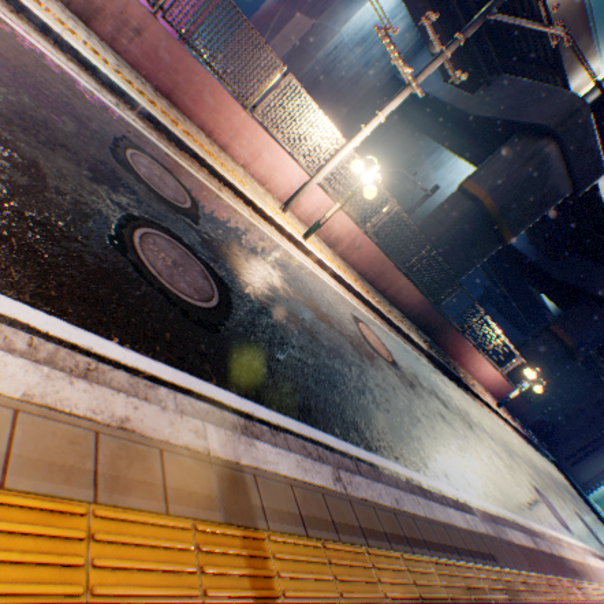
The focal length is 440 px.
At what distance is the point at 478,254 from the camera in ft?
58.1

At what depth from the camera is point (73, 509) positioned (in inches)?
63.5

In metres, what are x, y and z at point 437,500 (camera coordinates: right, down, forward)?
(1.66, 2.42, 5.50)

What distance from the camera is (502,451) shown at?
1297 centimetres

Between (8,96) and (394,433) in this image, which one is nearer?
(8,96)

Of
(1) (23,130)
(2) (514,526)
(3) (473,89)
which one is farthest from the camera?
(3) (473,89)

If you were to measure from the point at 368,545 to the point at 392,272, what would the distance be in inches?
464

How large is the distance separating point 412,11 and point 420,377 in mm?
14226

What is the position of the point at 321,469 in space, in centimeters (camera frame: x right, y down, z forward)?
(14, 123, 330)

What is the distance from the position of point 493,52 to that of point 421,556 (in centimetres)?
1887

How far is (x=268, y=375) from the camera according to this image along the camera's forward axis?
4217 mm

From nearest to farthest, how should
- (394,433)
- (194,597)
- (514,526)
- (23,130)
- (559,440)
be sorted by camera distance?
(194,597), (23,130), (394,433), (514,526), (559,440)

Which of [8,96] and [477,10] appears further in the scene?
[477,10]

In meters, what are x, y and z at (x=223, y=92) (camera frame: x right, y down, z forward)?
(-1.67, -4.46, 9.06)

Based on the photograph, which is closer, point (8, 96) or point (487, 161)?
point (8, 96)

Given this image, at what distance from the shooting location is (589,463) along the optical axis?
25.7m

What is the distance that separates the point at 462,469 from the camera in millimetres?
7679

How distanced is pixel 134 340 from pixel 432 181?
2656 centimetres

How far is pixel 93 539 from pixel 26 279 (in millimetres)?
1610

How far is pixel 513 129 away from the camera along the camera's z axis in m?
16.1

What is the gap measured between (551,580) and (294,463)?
5478 millimetres

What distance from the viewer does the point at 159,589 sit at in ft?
5.47

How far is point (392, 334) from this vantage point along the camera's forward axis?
12368 millimetres
